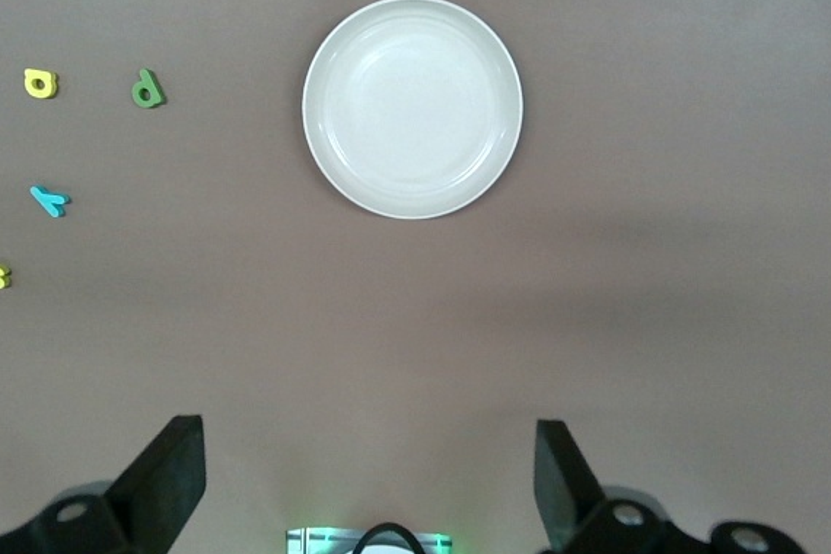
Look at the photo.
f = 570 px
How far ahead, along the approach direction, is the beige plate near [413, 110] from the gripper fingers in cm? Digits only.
38.1

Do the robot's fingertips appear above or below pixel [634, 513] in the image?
above

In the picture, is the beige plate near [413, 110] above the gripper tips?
yes

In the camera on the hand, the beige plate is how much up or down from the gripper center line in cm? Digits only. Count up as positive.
12.6

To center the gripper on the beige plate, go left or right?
right

